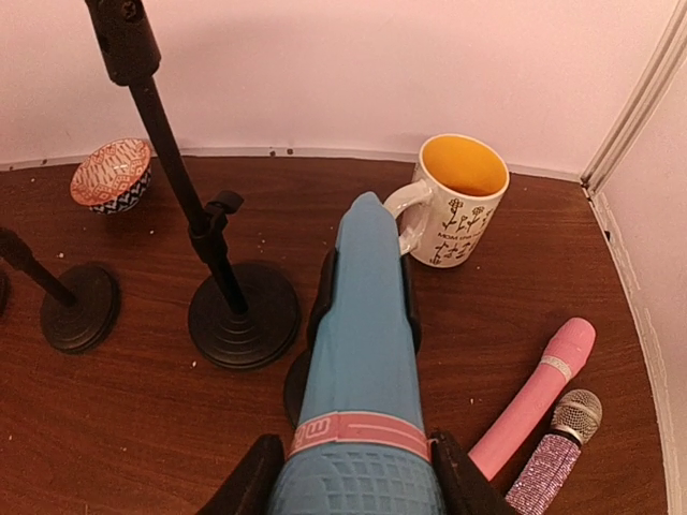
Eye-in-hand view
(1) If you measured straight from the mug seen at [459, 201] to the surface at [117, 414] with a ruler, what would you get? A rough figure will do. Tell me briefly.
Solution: That's roughly 37 centimetres.
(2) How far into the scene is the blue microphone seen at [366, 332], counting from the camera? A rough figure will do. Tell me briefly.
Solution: I'd estimate 11 centimetres.
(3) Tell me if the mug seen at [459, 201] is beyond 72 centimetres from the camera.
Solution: no
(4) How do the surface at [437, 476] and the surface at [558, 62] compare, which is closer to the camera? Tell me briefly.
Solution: Closer: the surface at [437, 476]
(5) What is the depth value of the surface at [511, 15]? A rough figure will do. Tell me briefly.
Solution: 33 centimetres from the camera.
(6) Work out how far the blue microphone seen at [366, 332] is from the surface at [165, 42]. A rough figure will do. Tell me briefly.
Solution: Close to 44 centimetres.
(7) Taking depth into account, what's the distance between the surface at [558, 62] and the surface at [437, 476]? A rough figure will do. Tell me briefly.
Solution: The distance is about 49 centimetres.
